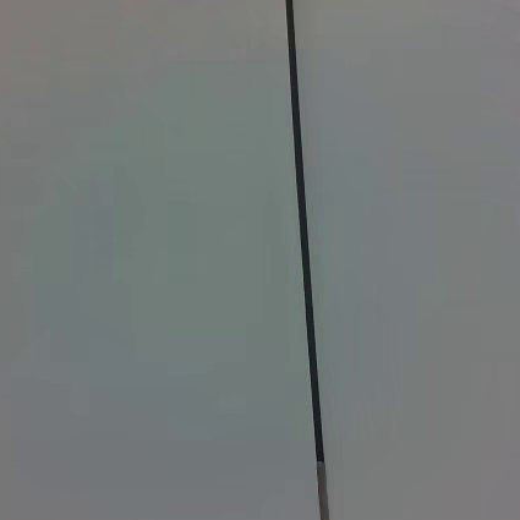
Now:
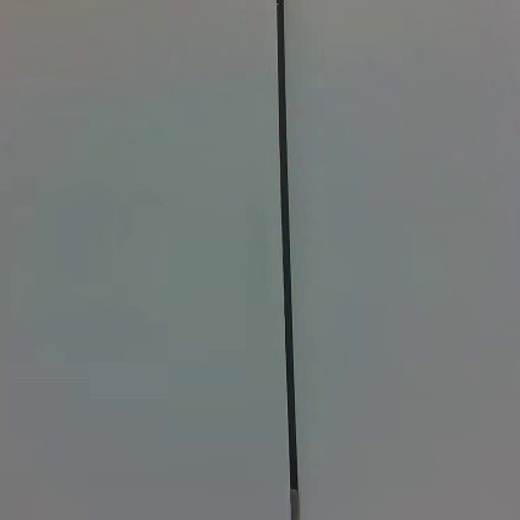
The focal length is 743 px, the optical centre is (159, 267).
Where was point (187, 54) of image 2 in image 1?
[196, 36]
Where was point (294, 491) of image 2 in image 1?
[320, 463]
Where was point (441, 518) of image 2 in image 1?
[466, 485]
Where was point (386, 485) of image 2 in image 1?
[410, 454]
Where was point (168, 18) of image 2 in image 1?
[175, 1]
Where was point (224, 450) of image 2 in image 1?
[249, 427]
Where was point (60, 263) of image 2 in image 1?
[79, 250]
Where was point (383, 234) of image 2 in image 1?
[399, 207]
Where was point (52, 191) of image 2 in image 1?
[68, 179]
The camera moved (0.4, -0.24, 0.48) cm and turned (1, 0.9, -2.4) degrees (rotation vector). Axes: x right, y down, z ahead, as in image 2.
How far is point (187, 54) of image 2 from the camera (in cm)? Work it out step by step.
Same point in image 1: (196, 36)
Lens distortion: small
With the camera's turn undone = (196, 36) rotated by (-1, -0.9, 2.4) degrees = (193, 52)
Parallax in x = 193 - 187 = 6 px, too small to triangulate
Estimated depth: about 42.5 cm
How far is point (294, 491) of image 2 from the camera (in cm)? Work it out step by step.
Same point in image 1: (320, 463)
Lens distortion: small
With the camera's turn undone = (320, 463) rotated by (-1, -0.9, 2.4) degrees = (300, 483)
Parallax in y = 483 - 491 = -8 px, too small to triangulate
Estimated depth: about 40.6 cm
